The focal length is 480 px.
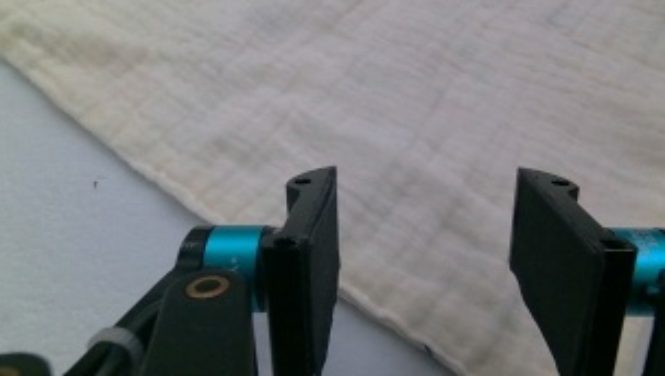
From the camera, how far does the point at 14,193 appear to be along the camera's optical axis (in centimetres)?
16.1

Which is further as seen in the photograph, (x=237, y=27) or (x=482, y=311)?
(x=237, y=27)

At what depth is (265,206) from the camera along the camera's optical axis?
5.98 inches

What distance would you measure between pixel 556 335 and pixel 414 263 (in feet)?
0.203

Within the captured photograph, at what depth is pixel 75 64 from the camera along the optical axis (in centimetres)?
19.4

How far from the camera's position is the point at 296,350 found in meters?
0.076

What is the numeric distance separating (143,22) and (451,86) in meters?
0.131

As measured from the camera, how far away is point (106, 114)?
178mm

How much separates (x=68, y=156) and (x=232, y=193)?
0.194 ft

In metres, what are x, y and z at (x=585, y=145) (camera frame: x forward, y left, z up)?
(0.158, -0.089, 0.015)

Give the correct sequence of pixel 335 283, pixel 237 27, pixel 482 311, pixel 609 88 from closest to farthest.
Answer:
1. pixel 335 283
2. pixel 482 311
3. pixel 609 88
4. pixel 237 27

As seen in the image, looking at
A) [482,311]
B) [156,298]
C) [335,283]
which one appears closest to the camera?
[156,298]

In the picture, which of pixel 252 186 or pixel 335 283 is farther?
pixel 252 186

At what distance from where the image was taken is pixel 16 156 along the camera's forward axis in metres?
0.169

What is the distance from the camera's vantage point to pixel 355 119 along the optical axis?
170 mm

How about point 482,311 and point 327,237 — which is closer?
point 327,237

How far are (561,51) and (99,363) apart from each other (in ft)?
0.621

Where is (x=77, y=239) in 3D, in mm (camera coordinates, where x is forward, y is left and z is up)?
(150, 75, -15)

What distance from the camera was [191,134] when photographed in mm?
170

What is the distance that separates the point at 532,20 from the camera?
0.644 ft

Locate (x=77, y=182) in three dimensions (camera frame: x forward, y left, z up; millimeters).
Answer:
(162, 82, 2)

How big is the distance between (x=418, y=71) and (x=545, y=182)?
0.104 meters

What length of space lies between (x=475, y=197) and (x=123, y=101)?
0.131 m
